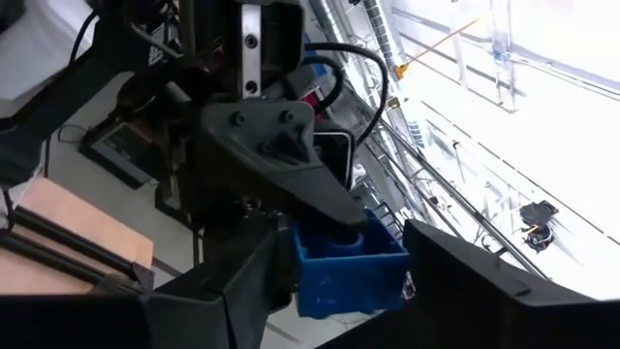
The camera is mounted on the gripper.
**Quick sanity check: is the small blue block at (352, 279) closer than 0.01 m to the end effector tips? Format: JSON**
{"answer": false}

